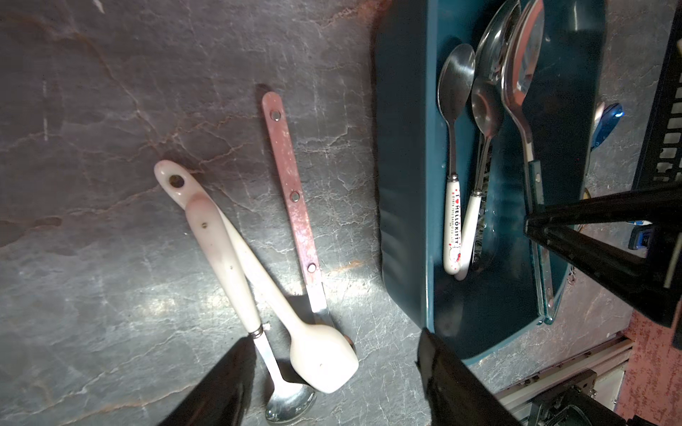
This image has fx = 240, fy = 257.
If only the plain white handle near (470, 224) can be moved, which way, right or left, should it go in the camera image to line up with the gripper? left
Which image half, left or right, should the arm drop a lid in so it shares a side with the plain white handle? right
